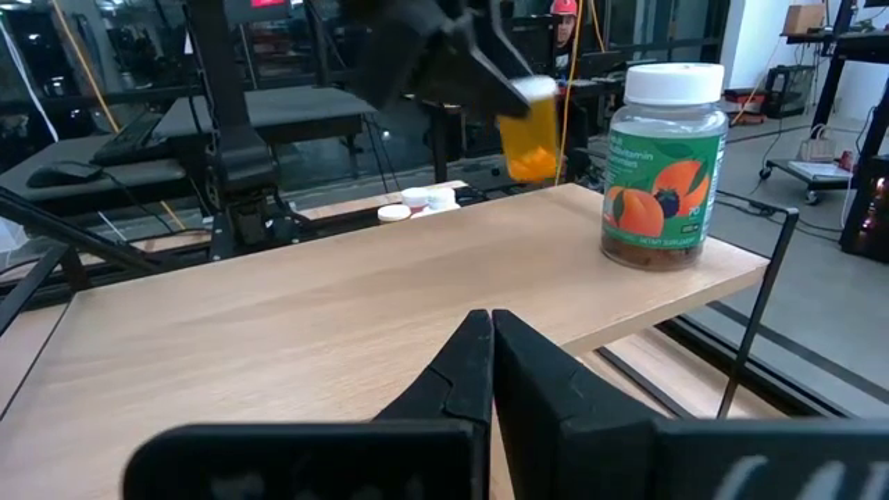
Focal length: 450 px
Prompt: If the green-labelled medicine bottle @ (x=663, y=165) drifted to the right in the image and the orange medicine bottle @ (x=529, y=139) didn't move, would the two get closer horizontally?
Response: no

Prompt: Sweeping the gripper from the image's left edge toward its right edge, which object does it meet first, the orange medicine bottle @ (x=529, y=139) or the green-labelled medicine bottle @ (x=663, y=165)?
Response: the orange medicine bottle

